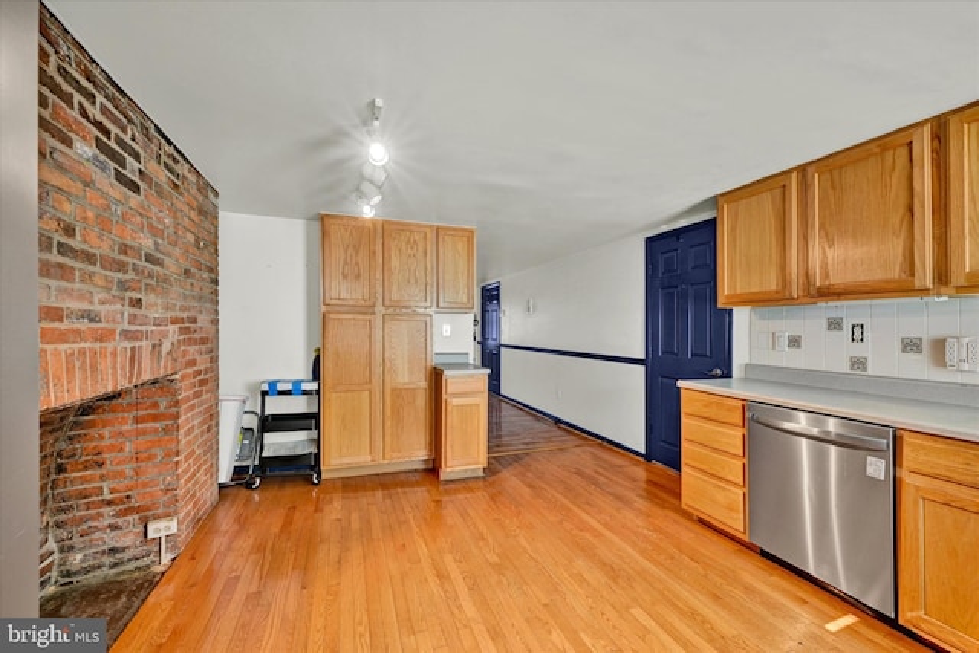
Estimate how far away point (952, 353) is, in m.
2.084
